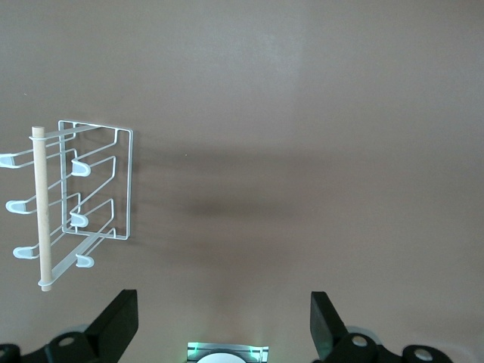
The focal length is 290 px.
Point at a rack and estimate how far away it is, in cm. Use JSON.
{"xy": [78, 215], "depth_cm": 42.9}
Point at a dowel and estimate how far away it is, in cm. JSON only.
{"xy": [38, 131], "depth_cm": 37.9}
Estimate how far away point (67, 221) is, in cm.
59.0
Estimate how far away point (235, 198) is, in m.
0.592
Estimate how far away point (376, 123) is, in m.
0.551
